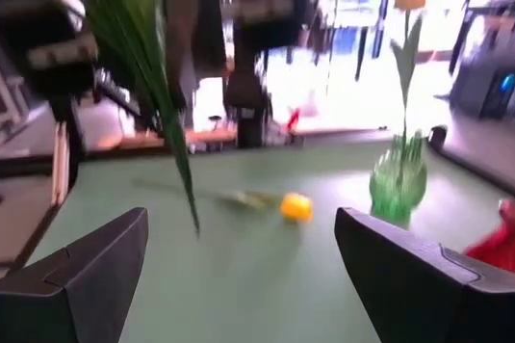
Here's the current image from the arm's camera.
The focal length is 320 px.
1. Looking at this photo, what's the depth of the green vase at (398, 182)? Tell me briefly.
Roughly 43.5 cm.
2. How far left or right of the fingertips is the green vase at (398, 182)? Tell me briefly.
23.7 cm right.
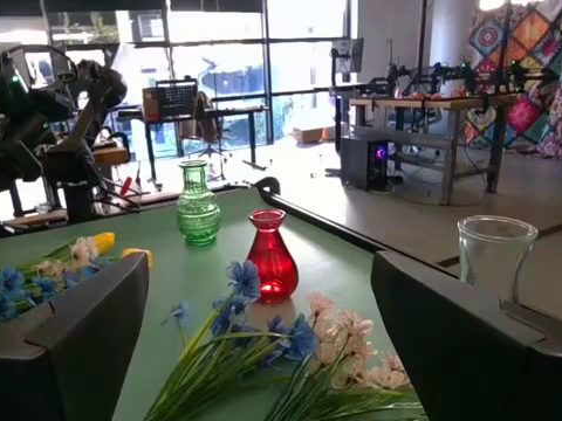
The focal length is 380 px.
3. Looking at this photo, what's the depth of the red vase at (271, 256)? Tell me briefly.
Roughly 44.6 cm.
4. How far left or right of the fingertips is the red vase at (271, 256)? Tell me briefly.
3.2 cm right.
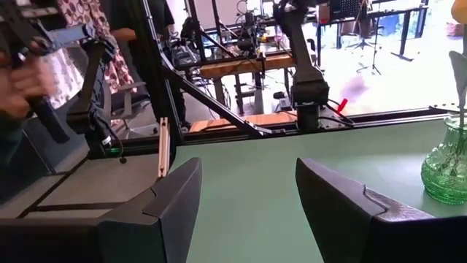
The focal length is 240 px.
5. Looking at this photo, what's the depth of the green vase at (445, 163)? Tell me briefly.
Roughly 35.4 cm.
6. How far left or right of the fingertips is the green vase at (445, 163)? Tell me briefly.
30.9 cm right.
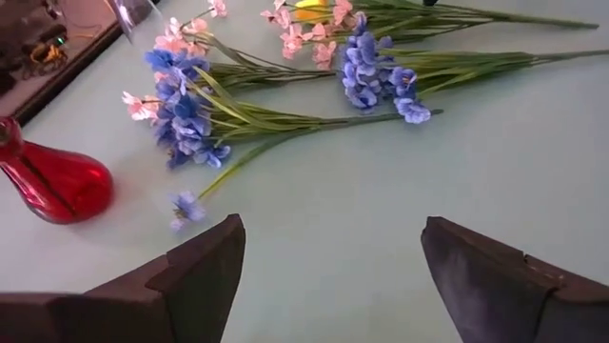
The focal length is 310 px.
7. Looking at this photo, what's the depth of the red vase at (62, 180)? Tell me briefly.
Roughly 26.6 cm.
8. How far left or right of the fingertips is the red vase at (62, 180)? Tell me briefly.
22.5 cm left.
